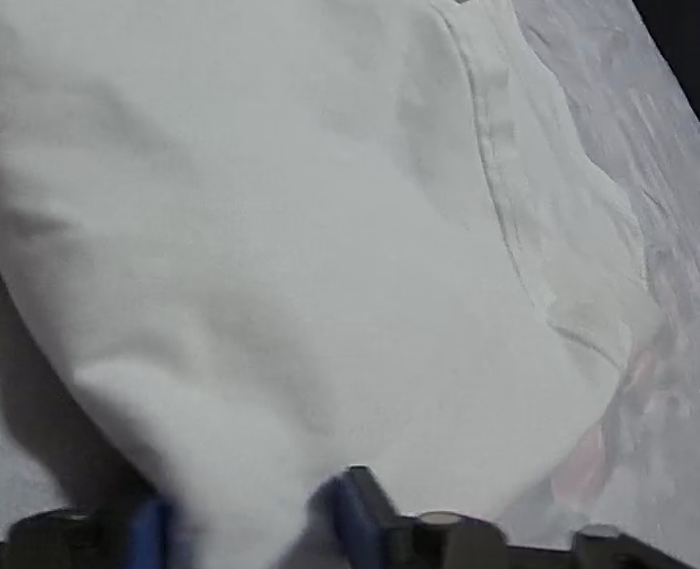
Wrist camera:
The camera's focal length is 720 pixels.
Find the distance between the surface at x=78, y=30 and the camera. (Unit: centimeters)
About 13.9 cm

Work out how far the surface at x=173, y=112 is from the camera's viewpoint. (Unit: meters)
About 0.151 m

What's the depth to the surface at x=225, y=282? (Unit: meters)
About 0.142 m

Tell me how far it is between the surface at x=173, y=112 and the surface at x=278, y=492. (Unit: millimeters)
About 82 mm

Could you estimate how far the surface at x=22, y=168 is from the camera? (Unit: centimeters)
About 12.2 cm

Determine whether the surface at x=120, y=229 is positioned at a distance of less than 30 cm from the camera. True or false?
True

